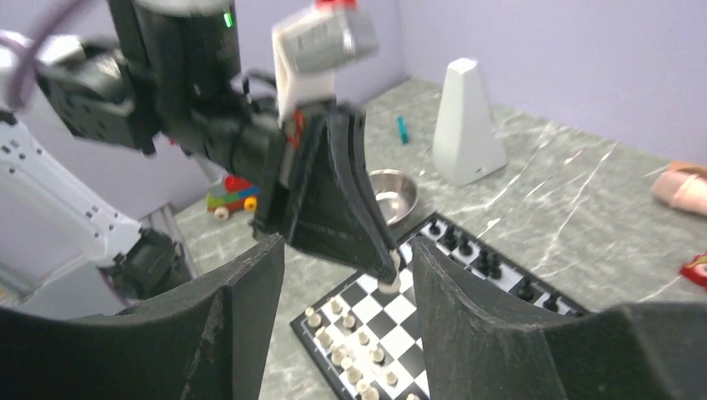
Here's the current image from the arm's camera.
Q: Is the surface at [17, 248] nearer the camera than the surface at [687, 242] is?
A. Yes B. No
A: B.
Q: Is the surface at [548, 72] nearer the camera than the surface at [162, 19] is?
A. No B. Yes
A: A.
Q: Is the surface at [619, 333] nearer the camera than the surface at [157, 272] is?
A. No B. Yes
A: B.
